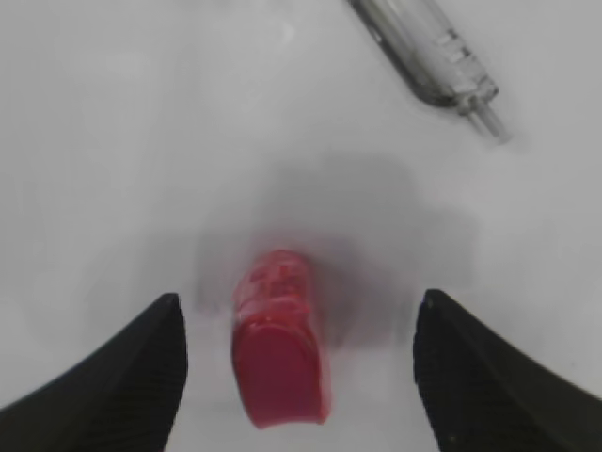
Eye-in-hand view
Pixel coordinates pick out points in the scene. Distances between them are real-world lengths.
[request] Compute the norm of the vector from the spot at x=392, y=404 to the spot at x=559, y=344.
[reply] 5.1 cm
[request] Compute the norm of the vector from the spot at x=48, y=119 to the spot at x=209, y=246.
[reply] 5.3 cm
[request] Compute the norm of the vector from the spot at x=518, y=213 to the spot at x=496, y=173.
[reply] 1.3 cm
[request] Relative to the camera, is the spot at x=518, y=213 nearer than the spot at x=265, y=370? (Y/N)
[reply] N
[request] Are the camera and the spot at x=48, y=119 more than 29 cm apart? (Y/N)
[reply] N
